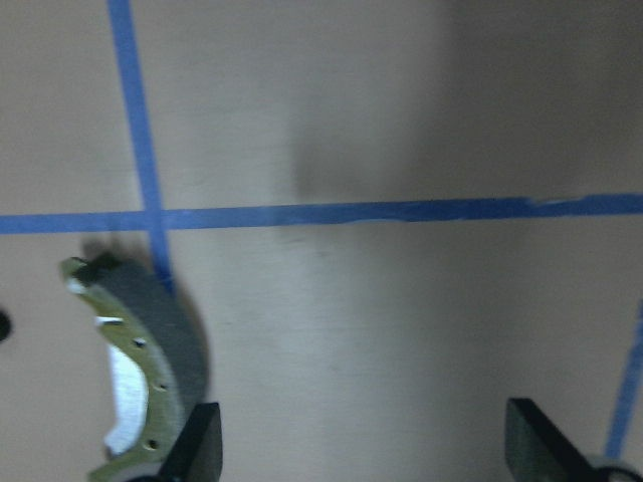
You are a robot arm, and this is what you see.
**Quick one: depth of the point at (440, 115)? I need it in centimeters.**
20.4cm

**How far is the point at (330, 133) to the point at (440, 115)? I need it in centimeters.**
4.9cm

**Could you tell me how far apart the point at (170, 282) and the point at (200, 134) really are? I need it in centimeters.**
8.0cm

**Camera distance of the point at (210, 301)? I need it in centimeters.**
24.5cm

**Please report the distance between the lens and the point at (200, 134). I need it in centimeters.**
21.6cm

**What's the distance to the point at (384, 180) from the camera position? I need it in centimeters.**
21.5cm

